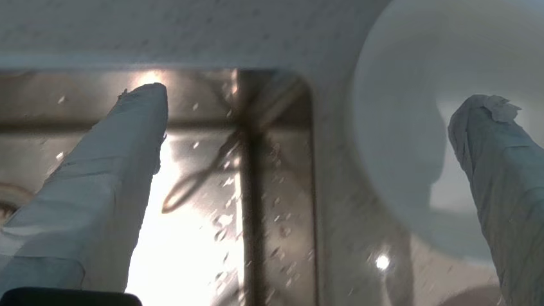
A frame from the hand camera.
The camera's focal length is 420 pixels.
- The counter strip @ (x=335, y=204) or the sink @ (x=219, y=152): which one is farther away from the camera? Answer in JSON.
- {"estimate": "sink"}
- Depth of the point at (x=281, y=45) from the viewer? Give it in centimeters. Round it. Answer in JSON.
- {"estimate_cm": 21}
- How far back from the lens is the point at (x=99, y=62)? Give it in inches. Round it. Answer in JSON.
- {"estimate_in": 8}
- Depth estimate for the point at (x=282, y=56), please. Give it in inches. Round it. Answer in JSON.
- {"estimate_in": 8}
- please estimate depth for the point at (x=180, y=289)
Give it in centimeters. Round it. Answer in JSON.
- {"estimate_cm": 39}
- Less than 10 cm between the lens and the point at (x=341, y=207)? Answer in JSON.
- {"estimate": false}
